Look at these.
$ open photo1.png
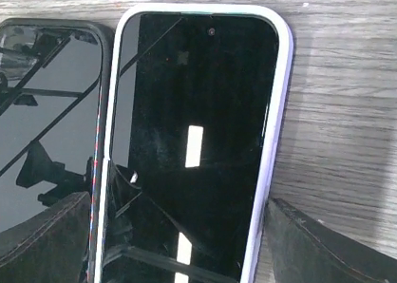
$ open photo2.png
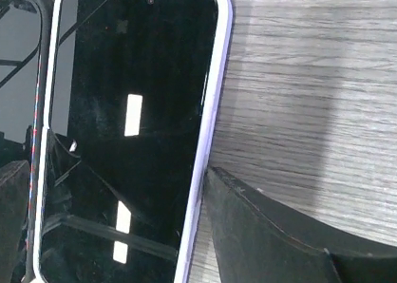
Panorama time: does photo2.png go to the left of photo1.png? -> No
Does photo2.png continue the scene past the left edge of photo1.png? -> No
